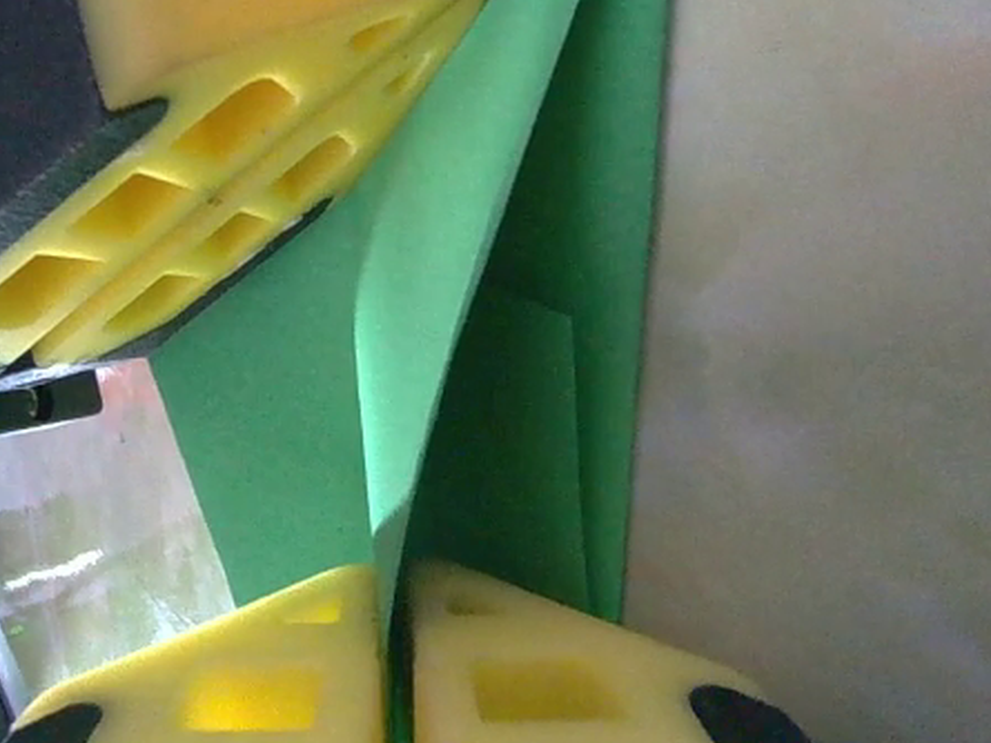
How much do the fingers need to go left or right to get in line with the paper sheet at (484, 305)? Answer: Right by 0.009 meters
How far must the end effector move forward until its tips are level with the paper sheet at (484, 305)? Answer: 0.012 meters
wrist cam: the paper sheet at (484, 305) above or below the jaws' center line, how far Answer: Up by 0.030 meters
